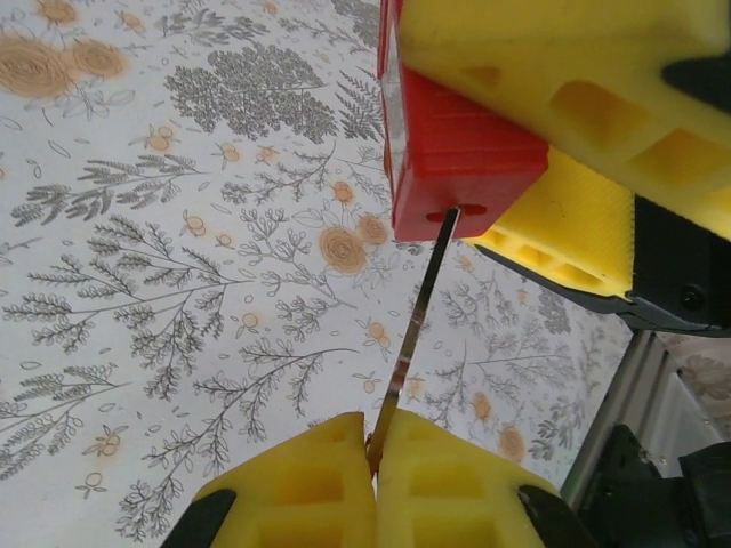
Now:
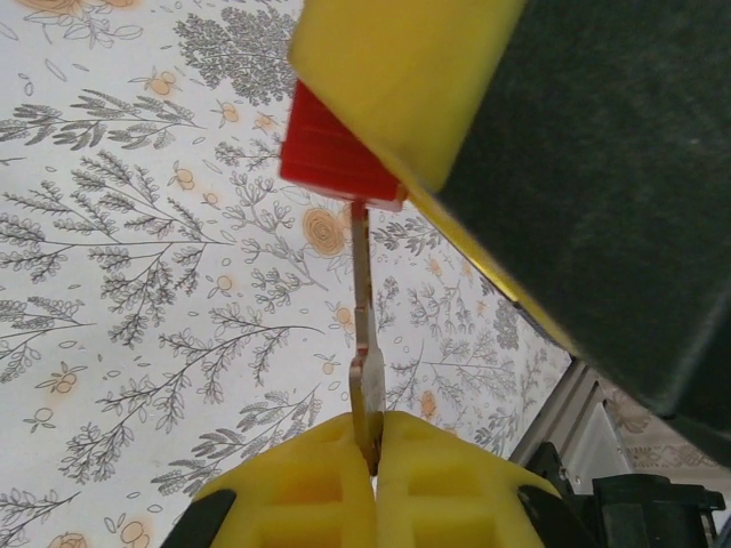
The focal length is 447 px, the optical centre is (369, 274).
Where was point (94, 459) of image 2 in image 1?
[147, 516]
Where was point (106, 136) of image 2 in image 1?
[115, 200]
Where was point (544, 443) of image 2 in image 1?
[617, 426]
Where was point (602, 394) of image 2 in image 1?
[675, 363]
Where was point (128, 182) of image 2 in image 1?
[141, 240]
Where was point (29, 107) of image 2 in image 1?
[40, 189]
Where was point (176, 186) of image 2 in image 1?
[188, 235]
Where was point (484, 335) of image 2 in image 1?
[531, 323]
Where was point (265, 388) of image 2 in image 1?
[307, 418]
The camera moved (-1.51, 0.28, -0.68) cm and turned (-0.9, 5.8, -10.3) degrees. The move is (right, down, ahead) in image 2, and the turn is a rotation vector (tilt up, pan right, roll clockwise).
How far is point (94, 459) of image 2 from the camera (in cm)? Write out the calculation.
Match in image 1: (147, 516)
Lens distortion: small
Without the rotation = (147, 516) rotated by (0.9, -5.8, 10.3) degrees = (47, 472)
Shift in x = 47 - 94 = -47 px
Pixels from centre = 47 - 369 = -322 px
Depth = (focal length * move right - pixels from centre * move ahead) / shift = (447 * (-1.51) - (-322) * (-0.68)) / (-47) = (-674.97 - 218.96) / (-47) = -893.93 / (-47) = 19.0 cm
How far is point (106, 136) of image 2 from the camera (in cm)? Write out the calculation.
Match in image 1: (115, 200)
Lens distortion: small
Without the rotation = (115, 200) rotated by (0.9, -5.8, 10.3) degrees = (70, 136)
Shift in x = 70 - 106 = -36 px
Pixels from centre = 70 - 369 = -299 px
Depth = (focal length * move right - pixels from centre * move ahead) / shift = (447 * (-1.51) - (-299) * (-0.68)) / (-36) = (-674.97 - 203.32) / (-36) = -878.29 / (-36) = 24.4 cm
